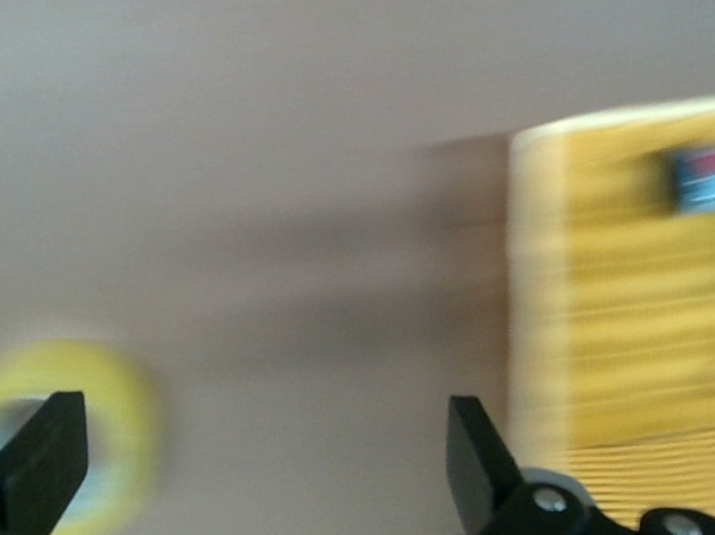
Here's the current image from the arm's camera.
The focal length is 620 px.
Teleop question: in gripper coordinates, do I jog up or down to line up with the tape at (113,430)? down
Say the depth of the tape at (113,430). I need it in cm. 39.6
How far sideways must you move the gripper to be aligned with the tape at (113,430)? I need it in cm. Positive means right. -11.7
